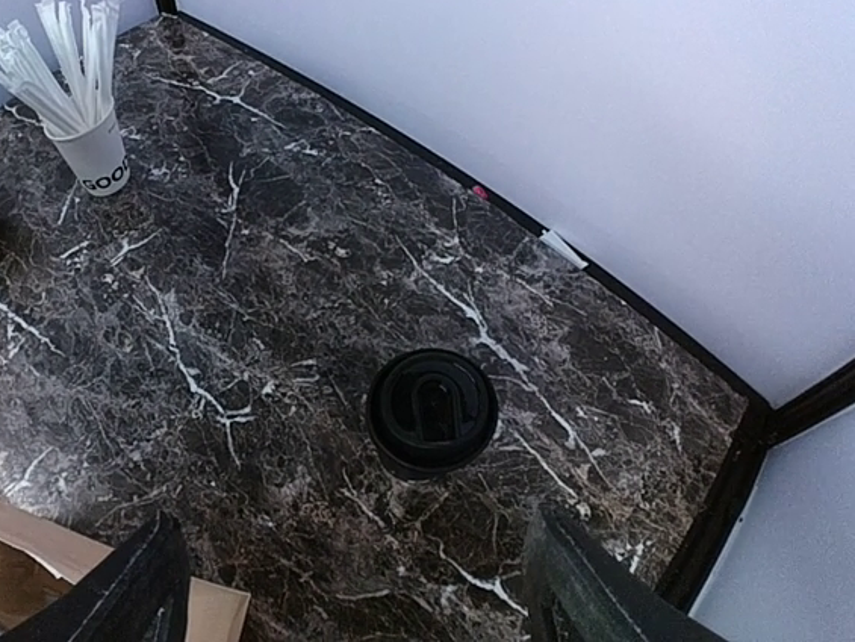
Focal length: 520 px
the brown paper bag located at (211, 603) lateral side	left
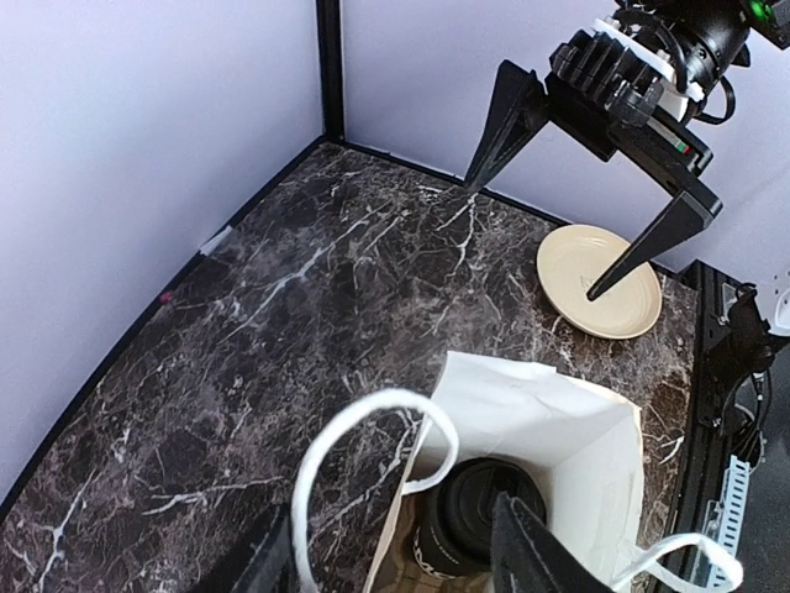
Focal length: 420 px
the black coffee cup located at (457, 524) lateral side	right
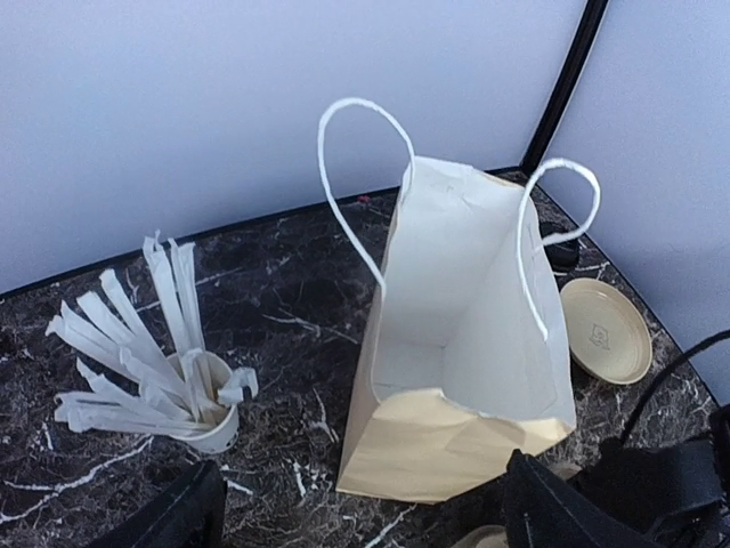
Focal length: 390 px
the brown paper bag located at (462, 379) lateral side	right
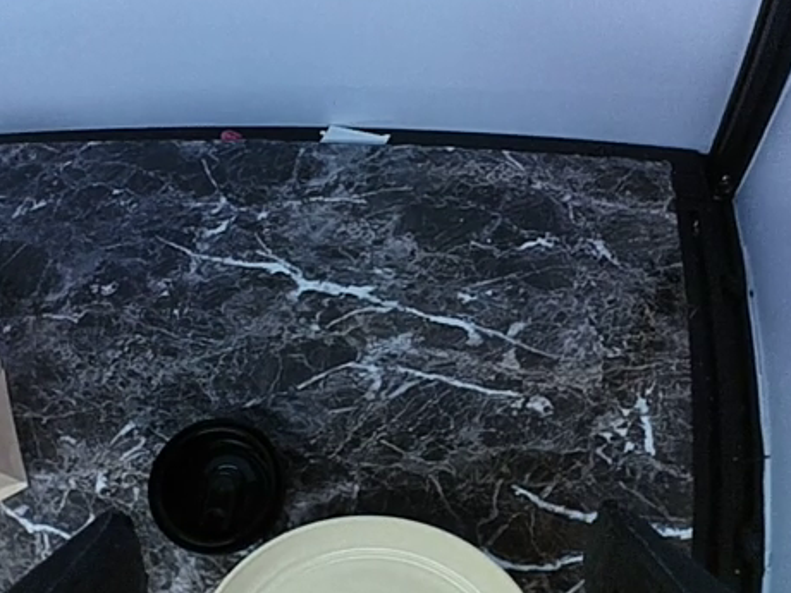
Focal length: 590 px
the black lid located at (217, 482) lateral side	left
